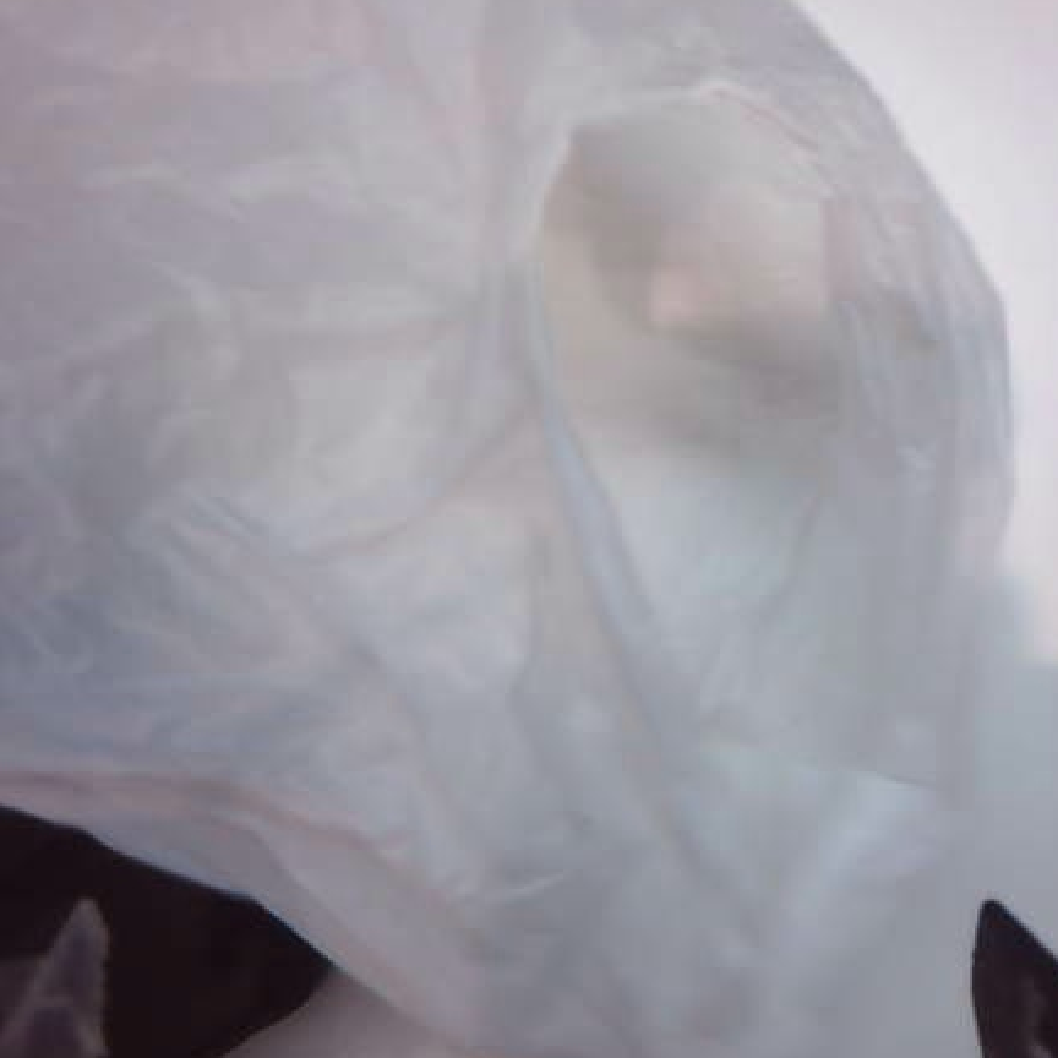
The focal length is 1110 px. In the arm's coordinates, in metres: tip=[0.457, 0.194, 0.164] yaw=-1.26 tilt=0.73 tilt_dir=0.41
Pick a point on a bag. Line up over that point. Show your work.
Bag: pixel (380, 446)
Going straight down, the gripper lands at: (651, 801)
Error right in the image ≈ -0.053 m
Error up in the image ≈ 0.066 m
Image right, in the arm's axes = (cos(yaw), sin(yaw)) = (cos(-1.26), sin(-1.26)) = (0.306, -0.952)
Image up, in the arm's axes = (-sin(yaw), cos(yaw)) = (0.952, 0.306)
Move = error right · image right + error up · image up = -0.053 · (0.306, -0.952) + 0.066 · (0.952, 0.306) = (0.047, 0.071) m
Target = tip + move = (0.457, 0.194) + (0.047, 0.071) = (0.504, 0.265) m
Distance to move = √(0.047² + 0.071²) = 0.085 m
Lined up before moving (within 0.02 m)? 0.085 ≥ 0.02, so no
